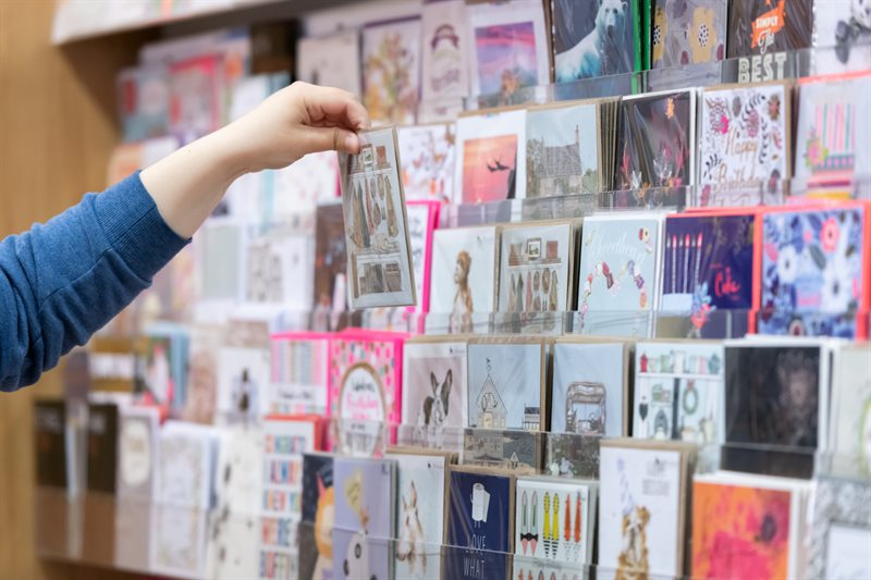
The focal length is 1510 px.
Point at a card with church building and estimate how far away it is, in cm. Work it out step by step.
Pixel: (506, 383)
Opposite edges: (505, 336), (508, 428)
Size in pixels = √((508 - 505)² + (428 - 336)²) = 92 px
True size ≈ 13.0 cm
Depth = focal length · true size / size in pixels = 1510 · 13.0 / 92 = 213.4 cm
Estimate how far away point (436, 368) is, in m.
2.230
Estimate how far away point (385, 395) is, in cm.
230.4
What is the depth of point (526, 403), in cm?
212.3
